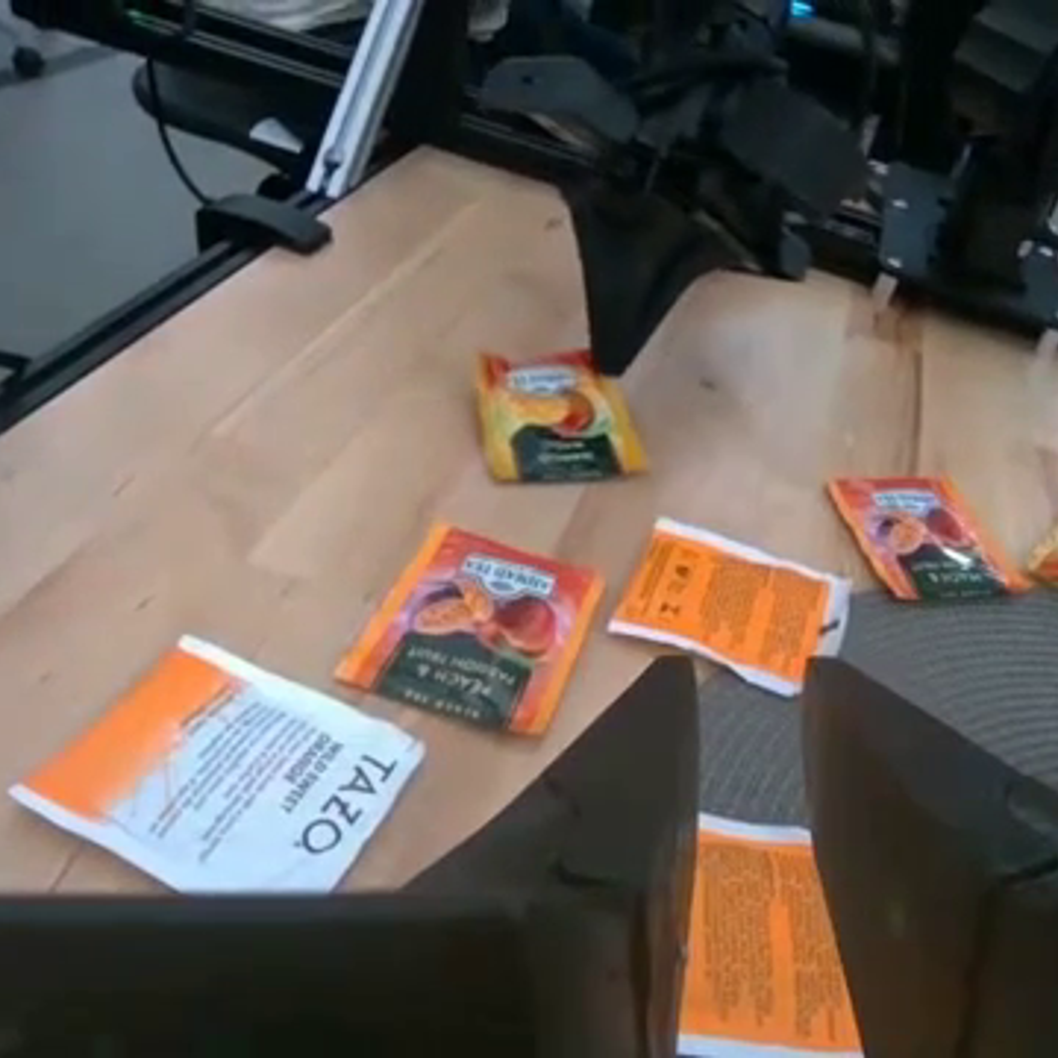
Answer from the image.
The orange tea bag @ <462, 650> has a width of 6.4 cm.
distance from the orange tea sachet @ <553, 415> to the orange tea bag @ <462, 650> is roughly 13.3 cm
